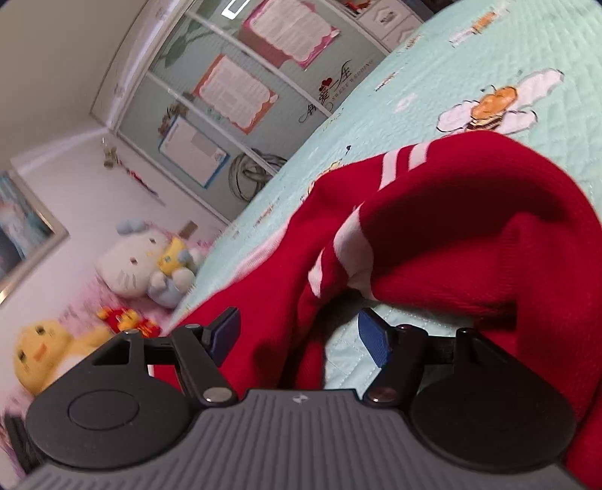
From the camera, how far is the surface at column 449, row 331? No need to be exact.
11 cm

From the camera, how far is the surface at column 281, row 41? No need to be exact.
170 cm

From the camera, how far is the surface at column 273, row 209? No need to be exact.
73 cm

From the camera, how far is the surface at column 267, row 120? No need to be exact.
209 cm

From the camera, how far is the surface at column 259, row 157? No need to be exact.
227 cm

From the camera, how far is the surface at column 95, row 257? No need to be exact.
147 cm

